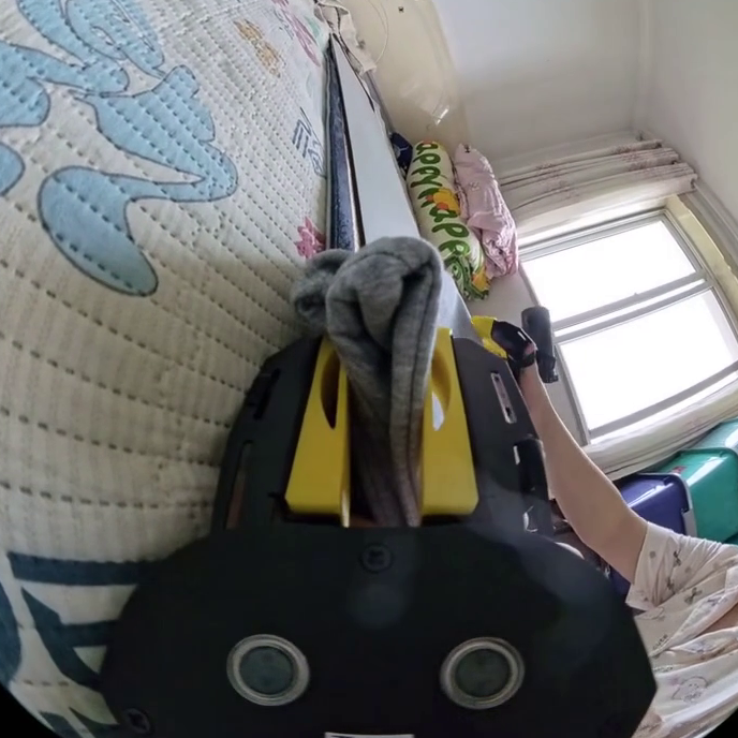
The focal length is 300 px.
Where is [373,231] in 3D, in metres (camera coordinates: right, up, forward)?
(0.005, 0.164, 0.337)

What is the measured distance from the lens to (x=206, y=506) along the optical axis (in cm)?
8.8

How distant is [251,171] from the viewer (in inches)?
5.83

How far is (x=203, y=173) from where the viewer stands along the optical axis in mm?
110

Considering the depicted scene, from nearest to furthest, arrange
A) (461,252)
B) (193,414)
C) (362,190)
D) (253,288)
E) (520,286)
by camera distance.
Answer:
(193,414)
(253,288)
(362,190)
(461,252)
(520,286)

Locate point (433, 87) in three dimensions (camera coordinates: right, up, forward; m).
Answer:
(0.460, 2.043, 1.550)

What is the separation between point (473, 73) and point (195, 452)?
2.714m

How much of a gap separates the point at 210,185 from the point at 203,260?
1.69 inches

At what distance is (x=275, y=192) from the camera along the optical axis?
0.173 metres

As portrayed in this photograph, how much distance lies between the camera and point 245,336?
126mm

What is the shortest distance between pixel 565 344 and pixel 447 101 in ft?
6.837

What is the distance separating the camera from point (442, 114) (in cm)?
176.3

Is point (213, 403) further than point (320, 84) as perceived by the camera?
No

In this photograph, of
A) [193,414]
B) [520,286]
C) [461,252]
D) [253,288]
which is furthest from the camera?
[520,286]

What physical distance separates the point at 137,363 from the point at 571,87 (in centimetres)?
319.6

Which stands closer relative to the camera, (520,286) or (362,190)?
(362,190)

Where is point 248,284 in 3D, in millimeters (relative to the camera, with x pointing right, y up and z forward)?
(-58, 38, 133)

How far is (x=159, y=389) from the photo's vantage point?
0.083 m

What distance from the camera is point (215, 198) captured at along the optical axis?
0.383ft

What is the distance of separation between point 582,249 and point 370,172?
2.495 meters

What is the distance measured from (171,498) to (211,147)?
0.158 meters

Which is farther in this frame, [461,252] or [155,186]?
[461,252]

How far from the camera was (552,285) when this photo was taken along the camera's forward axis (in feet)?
6.812
